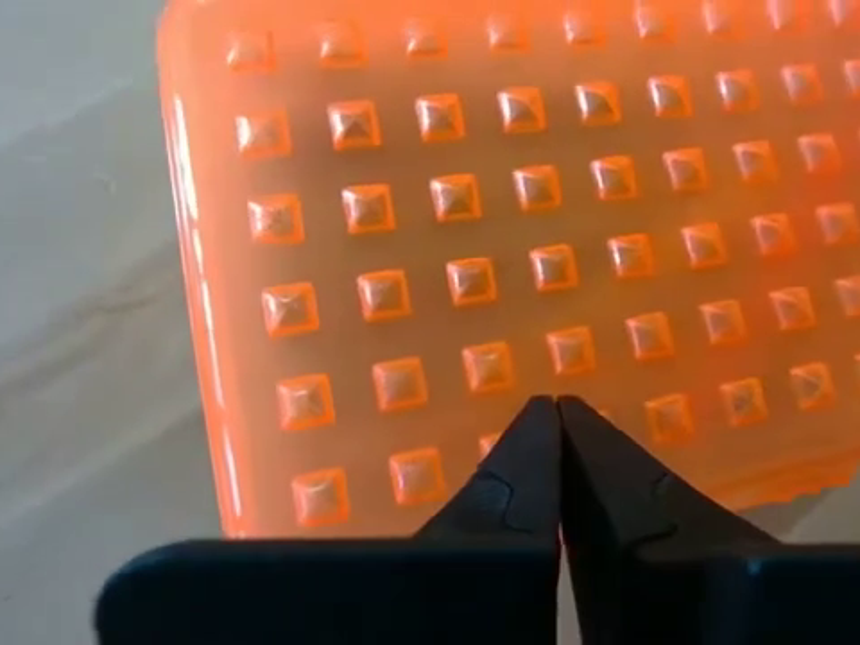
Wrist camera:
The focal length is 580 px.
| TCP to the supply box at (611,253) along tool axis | 3.5cm. |
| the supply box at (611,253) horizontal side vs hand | Right. |
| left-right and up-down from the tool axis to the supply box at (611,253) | 1.3cm right, 2.5cm up. |
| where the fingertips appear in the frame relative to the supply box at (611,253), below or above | Below. |
